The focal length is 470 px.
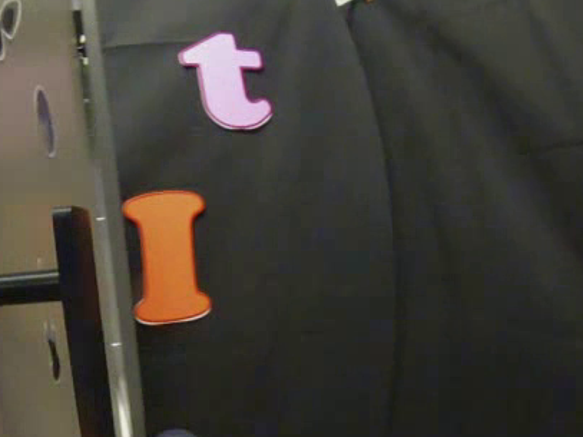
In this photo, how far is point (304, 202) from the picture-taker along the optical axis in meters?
1.008

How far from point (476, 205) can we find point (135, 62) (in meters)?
0.778

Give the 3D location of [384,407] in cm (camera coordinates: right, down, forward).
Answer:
(25.0, 47.9, 102.5)

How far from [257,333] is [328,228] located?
11.68 inches

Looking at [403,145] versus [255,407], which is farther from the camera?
[403,145]

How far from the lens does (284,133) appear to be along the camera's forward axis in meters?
1.016

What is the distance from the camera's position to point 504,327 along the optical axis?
89.4cm

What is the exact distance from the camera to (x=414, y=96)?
3.542ft

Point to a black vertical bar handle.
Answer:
(83, 366)

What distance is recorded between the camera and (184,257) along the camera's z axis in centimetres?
88.3

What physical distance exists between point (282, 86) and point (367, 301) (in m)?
0.562

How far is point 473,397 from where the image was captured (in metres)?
0.927

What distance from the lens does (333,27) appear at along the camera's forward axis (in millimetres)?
1085

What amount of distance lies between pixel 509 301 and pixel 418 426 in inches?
16.14

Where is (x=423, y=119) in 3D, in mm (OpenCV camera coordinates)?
(326, -273, 1066)

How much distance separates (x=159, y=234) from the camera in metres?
0.868

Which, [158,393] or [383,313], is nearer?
[158,393]

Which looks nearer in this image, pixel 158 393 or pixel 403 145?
pixel 158 393
